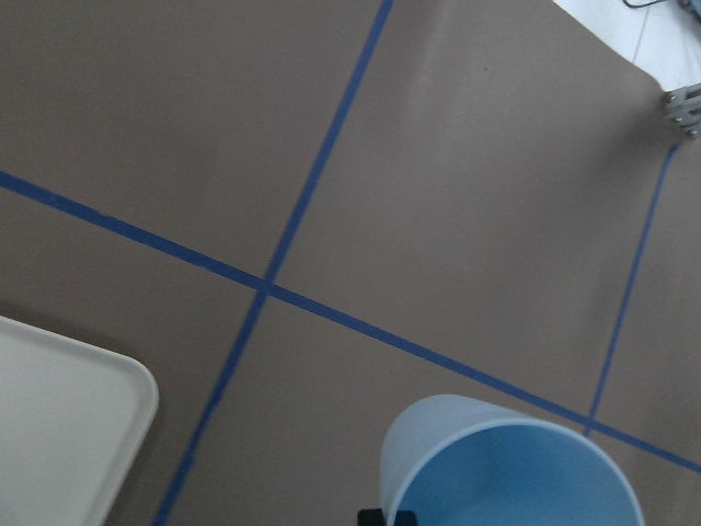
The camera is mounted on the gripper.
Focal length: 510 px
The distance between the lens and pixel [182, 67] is 39 cm.
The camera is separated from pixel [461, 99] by 50 cm.
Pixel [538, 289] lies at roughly 53 cm from the camera.
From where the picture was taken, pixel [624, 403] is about 58 cm away.
